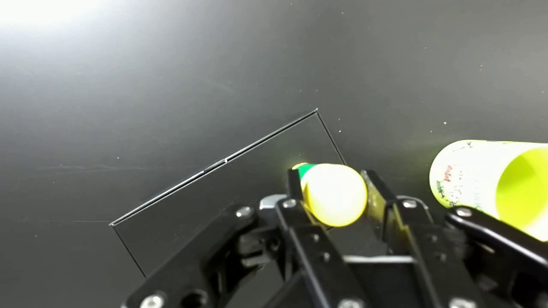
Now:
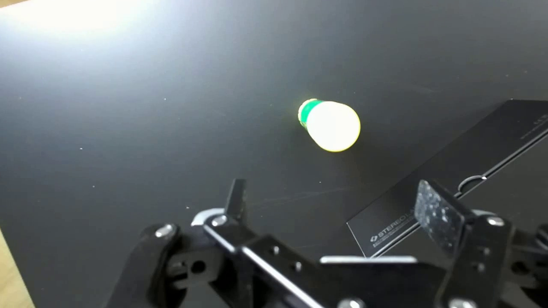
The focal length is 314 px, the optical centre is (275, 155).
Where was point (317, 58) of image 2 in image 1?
[129, 39]
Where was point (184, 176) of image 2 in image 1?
out of view
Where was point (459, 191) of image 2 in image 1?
[203, 171]
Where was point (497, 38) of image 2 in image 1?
[292, 56]
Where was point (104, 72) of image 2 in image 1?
out of view
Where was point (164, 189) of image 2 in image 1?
out of view
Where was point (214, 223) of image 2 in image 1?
on the gripper
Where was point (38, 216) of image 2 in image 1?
out of view
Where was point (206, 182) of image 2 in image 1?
[1, 137]
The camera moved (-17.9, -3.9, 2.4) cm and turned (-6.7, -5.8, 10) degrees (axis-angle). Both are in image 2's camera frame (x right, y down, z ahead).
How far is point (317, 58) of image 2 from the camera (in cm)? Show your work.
In image 1: (129, 39)
Lens distortion: small
With the camera's turn undone = (129, 39) rotated by (6.7, 5.8, -10) degrees = (140, 27)
Shift in x = 140 - 317 = -177 px
Pixels from centre = 140 - 275 = -135 px
Depth = (focal length · move right - pixels from centre · move ahead) / shift = (314 · (-17.9) - (-135) · 2.4) / (-177) = (-5620.6 - (-324)) / (-177) = -5296.6 / (-177) = 29.9 cm
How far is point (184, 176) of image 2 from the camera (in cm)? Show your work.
In image 1: out of view, so can't triangulate
Depth by eye ≈ 32.3 cm
